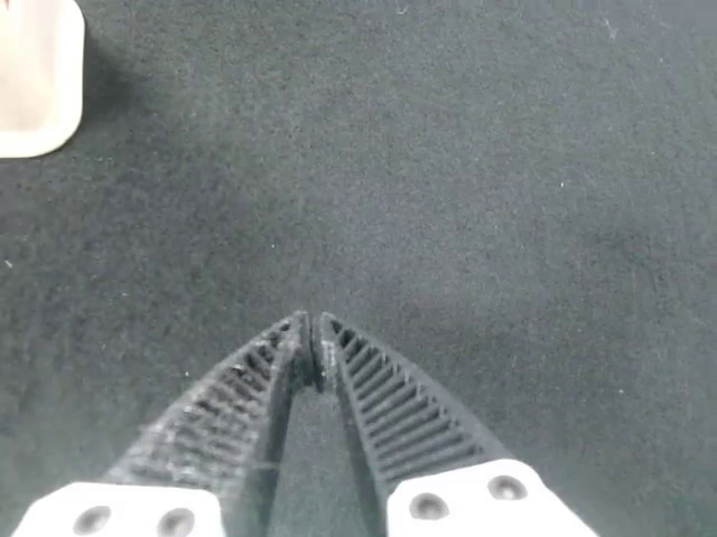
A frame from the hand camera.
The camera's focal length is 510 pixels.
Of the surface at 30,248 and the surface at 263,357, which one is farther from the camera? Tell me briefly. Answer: The surface at 30,248 sits farther back.
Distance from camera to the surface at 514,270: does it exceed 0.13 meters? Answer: Yes
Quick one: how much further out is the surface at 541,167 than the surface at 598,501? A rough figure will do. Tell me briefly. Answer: Roughly 0.04 meters farther from the camera.
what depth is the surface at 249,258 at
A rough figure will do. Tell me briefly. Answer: 0.18 meters.
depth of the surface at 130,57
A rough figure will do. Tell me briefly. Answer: Close to 0.20 meters.
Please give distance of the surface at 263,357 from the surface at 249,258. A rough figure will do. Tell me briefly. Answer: The distance is about 0.07 meters.
